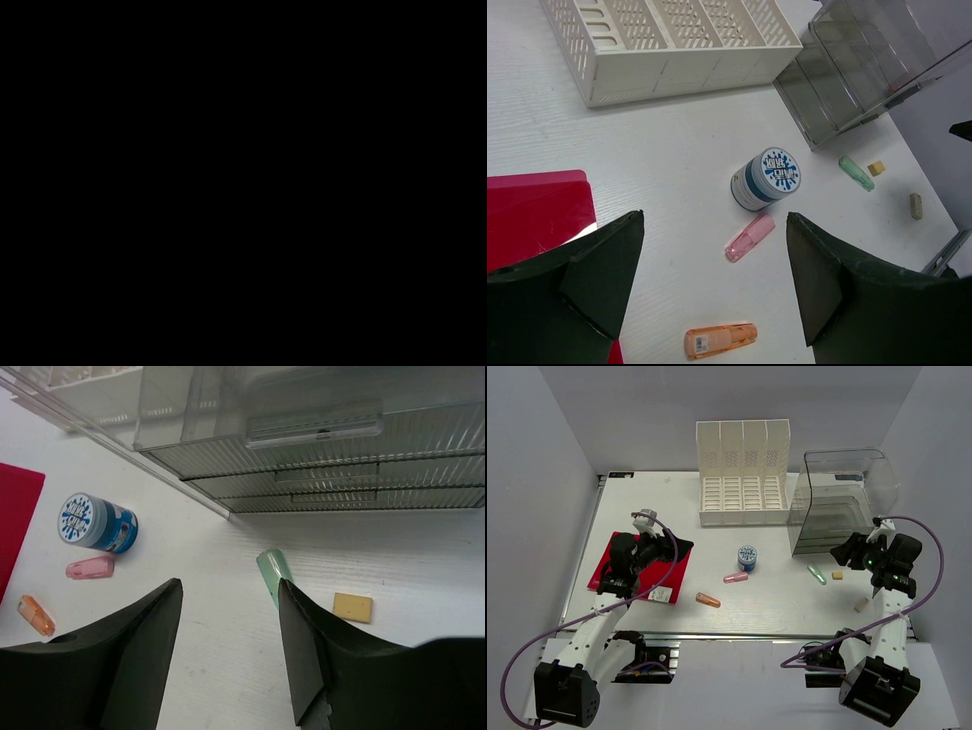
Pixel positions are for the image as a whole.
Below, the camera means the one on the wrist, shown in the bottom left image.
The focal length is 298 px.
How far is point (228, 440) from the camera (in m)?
0.178
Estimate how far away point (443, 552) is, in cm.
25.5
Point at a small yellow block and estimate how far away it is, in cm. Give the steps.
Location: (352, 606)
Endpoints: (332, 605), (371, 610)
Span in pixels = √((371 − 332)² + (610 − 605)²) = 39 px
Physical span ≈ 3.4 cm
Distance = focal length × physical span / span in pixels = 298 × 3.4 / 39 = 26.0 cm
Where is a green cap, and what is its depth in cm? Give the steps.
Location: (272, 571)
Endpoints: (264, 582), (289, 571)
Span in pixels = √((289 − 264)² + (582 − 571)²) = 27 px
Physical span ≈ 2.8 cm
Distance = focal length × physical span / span in pixels = 298 × 2.8 / 27 = 30.9 cm
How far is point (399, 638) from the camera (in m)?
0.257
